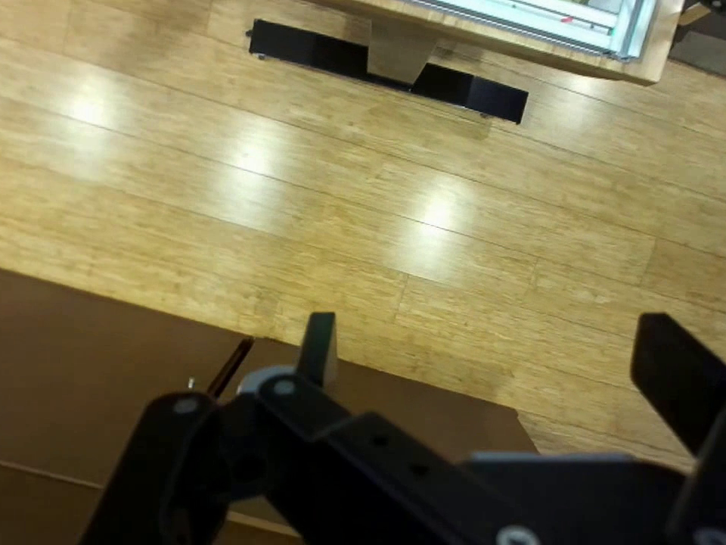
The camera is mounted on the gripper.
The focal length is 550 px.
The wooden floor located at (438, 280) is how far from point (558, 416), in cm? approximately 54.9 cm
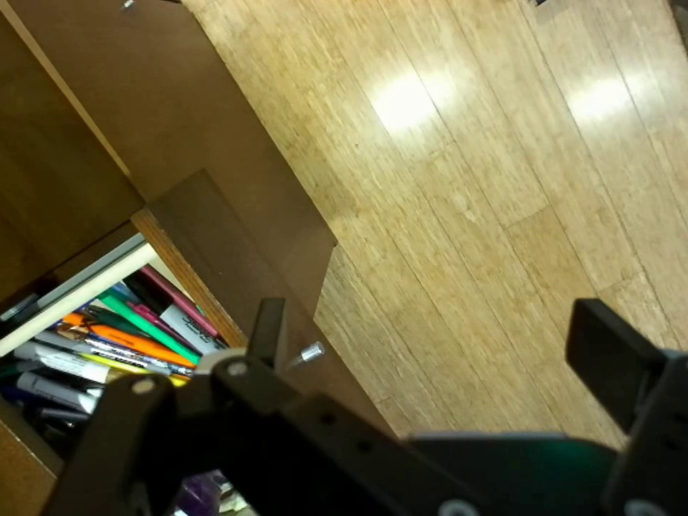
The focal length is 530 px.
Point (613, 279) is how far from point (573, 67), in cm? approximately 63.0 cm
